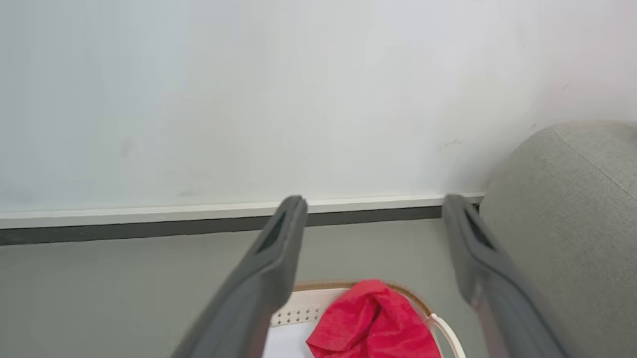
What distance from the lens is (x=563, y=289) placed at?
0.445 meters

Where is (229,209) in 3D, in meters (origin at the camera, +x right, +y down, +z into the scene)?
(-0.167, 0.057, 0.681)

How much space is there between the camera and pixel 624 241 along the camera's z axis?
1.214 feet

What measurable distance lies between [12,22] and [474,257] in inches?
23.55

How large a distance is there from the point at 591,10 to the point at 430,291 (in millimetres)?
594

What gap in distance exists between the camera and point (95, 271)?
630mm

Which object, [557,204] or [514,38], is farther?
[514,38]

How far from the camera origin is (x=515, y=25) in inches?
21.05

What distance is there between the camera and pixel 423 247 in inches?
28.80

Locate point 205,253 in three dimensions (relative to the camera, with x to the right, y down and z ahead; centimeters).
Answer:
(-21.1, 14.2, 67.9)

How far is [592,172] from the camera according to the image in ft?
1.414

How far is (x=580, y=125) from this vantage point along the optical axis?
19.97 inches

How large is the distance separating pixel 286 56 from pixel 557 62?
50.7 cm

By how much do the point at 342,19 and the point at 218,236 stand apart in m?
0.473

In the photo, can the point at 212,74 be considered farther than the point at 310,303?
Yes

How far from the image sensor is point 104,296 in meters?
0.594

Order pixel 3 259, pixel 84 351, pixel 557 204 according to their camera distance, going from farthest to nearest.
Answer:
1. pixel 3 259
2. pixel 84 351
3. pixel 557 204

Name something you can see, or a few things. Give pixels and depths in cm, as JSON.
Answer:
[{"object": "sofa", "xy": [616, 247], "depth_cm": 37.6}]
